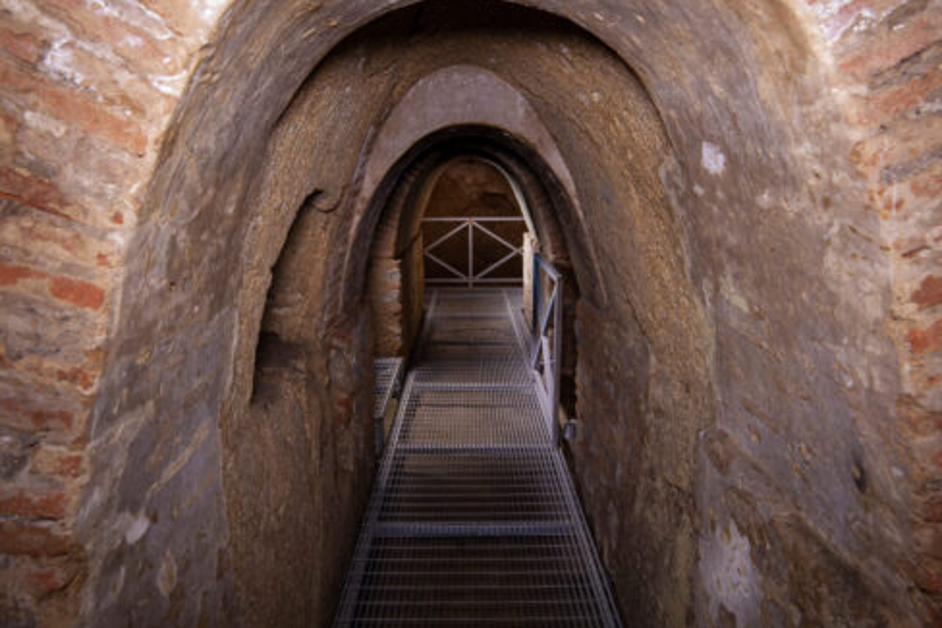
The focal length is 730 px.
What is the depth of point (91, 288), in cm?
138.7
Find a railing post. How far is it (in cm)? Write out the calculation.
Location: (554, 368)
Edges: (554, 445), (556, 279)
Size in pixels = sqrt((556 - 554)**2 + (445 - 279)**2) = 166 px
Physical size ~ 100.0 cm
Distance = focal length * physical size / size in pixels = 730 * 100.0 / 166 = 439.8 cm
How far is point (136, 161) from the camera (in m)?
1.39
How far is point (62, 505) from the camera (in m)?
1.39
